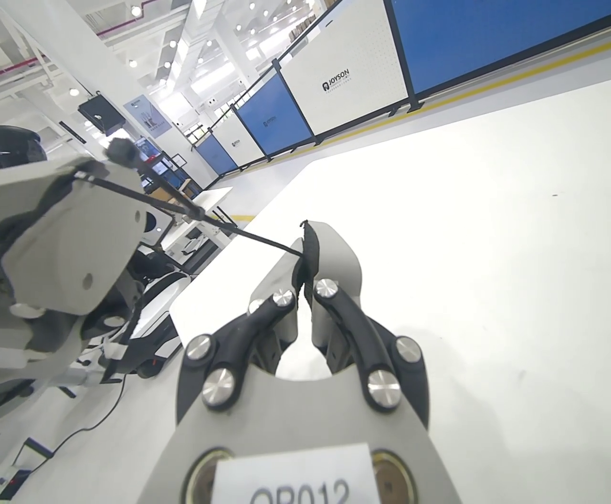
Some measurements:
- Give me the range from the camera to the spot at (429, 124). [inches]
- 66.9 inches.
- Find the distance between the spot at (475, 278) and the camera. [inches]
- 7.7 inches.
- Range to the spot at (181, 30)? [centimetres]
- 453.2 centimetres.
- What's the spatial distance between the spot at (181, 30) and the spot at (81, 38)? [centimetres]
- 247.7 centimetres.
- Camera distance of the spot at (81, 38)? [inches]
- 111.5 inches.
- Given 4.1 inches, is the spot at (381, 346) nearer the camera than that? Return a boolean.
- True
